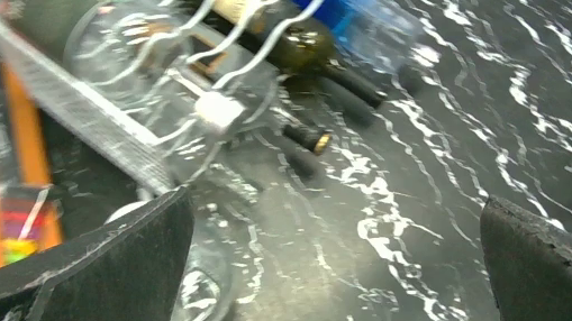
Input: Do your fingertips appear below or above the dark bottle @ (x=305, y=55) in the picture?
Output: The fingertips appear below the dark bottle @ (x=305, y=55) in the picture.
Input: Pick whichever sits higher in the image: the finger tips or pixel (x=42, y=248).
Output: In the image, the finger tips appear higher than pixel (x=42, y=248).
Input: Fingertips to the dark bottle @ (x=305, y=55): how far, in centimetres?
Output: 41.9 centimetres away.
